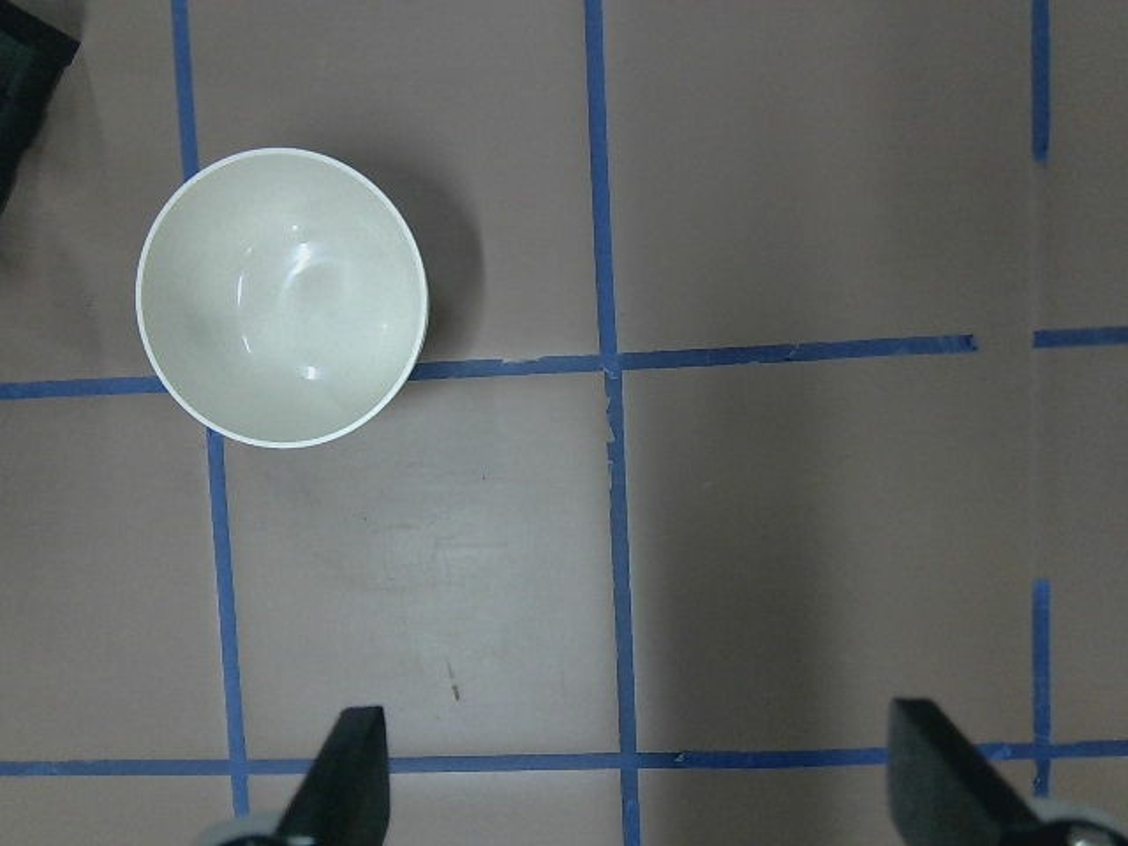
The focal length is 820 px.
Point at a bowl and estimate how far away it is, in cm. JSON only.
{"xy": [282, 296], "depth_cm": 47.5}
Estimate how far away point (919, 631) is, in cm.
47.3
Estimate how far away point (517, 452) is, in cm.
47.8
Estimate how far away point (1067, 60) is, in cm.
44.2
